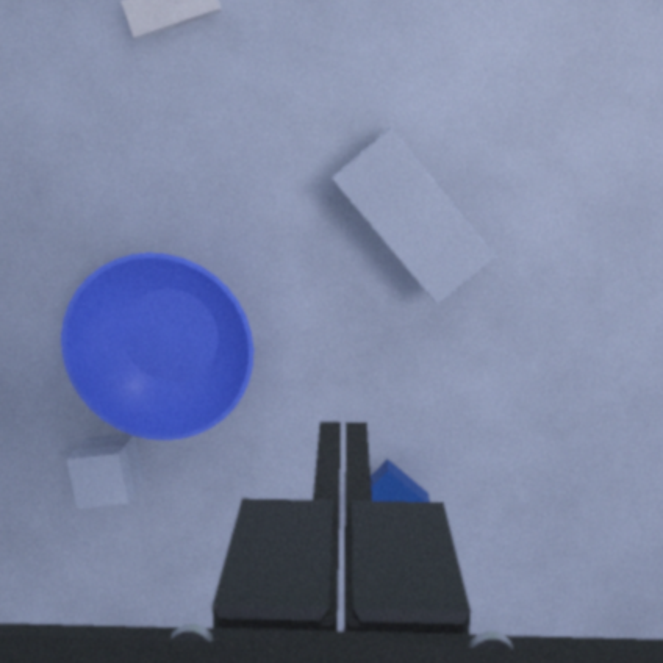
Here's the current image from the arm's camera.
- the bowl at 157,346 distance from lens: 45.8 centimetres.
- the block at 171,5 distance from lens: 39.9 centimetres.
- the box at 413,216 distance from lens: 38.6 centimetres.
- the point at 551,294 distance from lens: 44.2 centimetres.
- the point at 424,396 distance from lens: 46.2 centimetres.
